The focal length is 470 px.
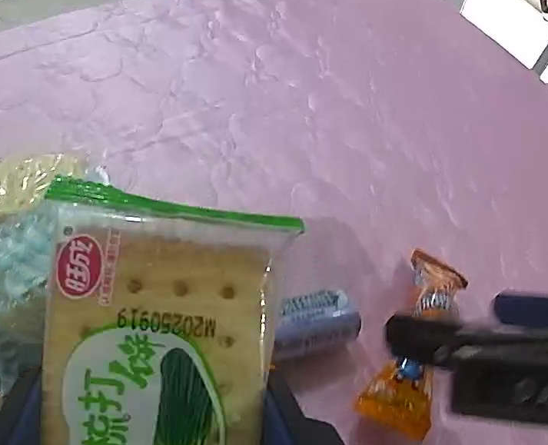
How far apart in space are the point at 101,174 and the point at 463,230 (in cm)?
24.3

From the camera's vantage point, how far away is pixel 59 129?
0.285m

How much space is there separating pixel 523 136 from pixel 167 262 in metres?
0.430

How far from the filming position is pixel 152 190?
0.269 metres

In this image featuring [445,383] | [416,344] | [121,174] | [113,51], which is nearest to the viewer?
[416,344]

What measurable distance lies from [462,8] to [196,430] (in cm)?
192.3

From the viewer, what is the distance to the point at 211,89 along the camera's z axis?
343 millimetres

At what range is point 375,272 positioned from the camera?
270mm

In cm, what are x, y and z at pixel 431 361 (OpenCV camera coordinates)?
(5.5, 4.5, 14.8)

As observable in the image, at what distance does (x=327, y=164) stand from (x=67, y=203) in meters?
0.232

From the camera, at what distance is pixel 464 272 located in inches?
11.34

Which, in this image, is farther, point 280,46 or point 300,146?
point 280,46

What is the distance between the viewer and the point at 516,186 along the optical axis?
1.186 ft

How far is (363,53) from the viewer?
429mm

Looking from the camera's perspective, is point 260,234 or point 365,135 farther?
point 365,135

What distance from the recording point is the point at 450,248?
0.297 m

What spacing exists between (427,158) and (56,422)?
32.4cm

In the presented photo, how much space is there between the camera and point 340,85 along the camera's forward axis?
1.261ft

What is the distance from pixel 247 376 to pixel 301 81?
311 millimetres

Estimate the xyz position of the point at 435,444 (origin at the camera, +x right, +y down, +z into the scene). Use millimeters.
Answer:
(89, 108, 212)

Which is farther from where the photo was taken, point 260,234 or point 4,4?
point 4,4

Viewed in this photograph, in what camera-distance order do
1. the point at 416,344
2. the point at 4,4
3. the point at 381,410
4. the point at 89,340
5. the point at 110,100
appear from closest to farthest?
the point at 89,340, the point at 416,344, the point at 381,410, the point at 110,100, the point at 4,4

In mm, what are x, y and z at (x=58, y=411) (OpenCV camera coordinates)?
(-46, 42, 89)
